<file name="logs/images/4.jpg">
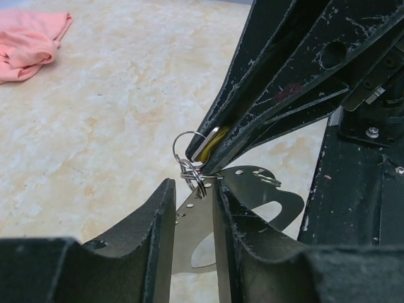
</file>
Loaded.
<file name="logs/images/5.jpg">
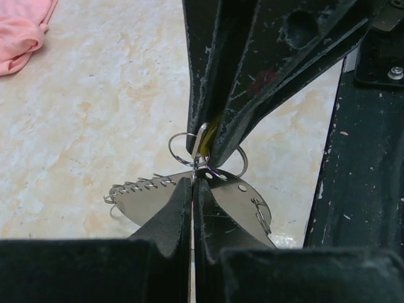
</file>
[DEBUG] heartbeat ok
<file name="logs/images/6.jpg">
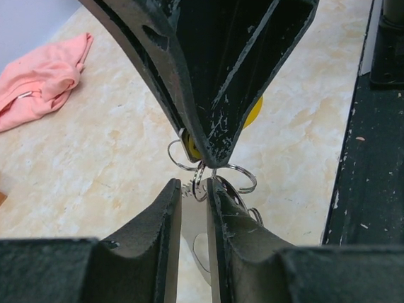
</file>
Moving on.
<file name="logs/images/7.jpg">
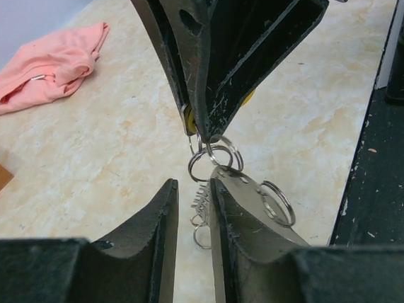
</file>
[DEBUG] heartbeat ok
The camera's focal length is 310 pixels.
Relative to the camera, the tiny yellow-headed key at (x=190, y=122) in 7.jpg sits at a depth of 0.145 metres.
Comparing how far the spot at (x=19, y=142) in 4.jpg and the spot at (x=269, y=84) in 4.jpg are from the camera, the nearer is the spot at (x=269, y=84) in 4.jpg.
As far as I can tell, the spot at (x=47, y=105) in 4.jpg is 0.417 metres from the camera.
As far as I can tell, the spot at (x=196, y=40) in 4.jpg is 0.532 metres from the camera.
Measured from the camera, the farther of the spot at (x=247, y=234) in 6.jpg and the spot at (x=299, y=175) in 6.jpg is the spot at (x=299, y=175) in 6.jpg.
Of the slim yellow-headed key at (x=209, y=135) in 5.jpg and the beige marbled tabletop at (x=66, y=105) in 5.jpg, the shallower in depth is the slim yellow-headed key.
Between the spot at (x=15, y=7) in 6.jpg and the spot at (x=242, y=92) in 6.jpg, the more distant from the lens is the spot at (x=15, y=7) in 6.jpg.
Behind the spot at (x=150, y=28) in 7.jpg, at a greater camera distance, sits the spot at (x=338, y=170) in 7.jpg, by 0.163 metres.
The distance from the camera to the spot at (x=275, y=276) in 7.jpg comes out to 0.046 metres.
